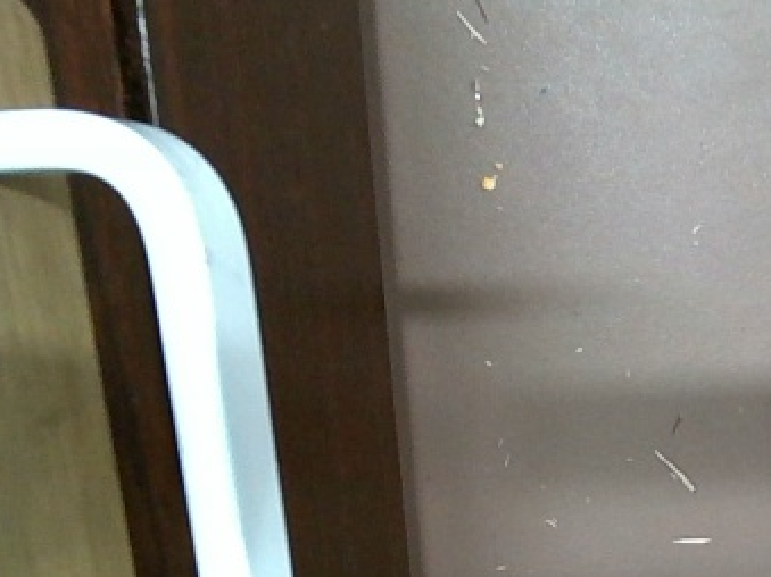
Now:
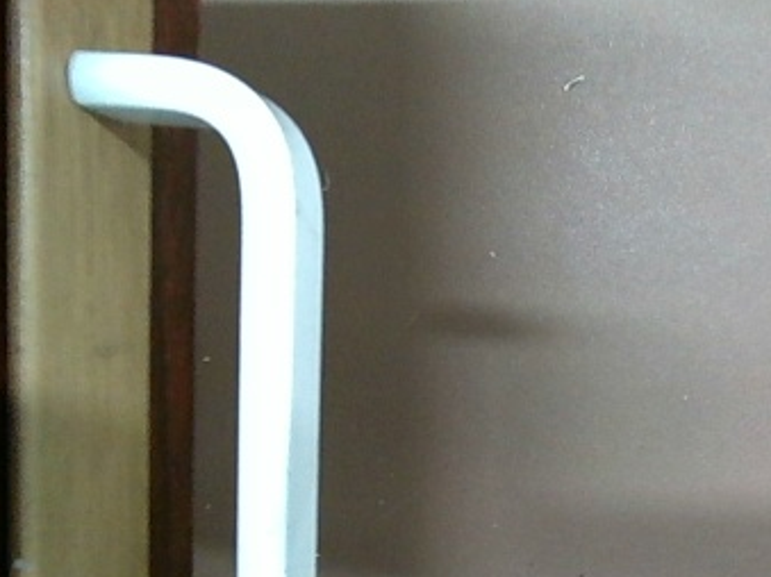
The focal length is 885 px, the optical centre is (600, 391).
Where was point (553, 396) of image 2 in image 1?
out of view
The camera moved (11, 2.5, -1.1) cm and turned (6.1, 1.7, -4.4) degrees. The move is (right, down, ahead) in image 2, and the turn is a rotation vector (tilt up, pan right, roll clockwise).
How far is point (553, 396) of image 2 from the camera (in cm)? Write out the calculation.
Match in image 1: out of view, so can't triangulate
Depth by eye ≈ 26.6 cm
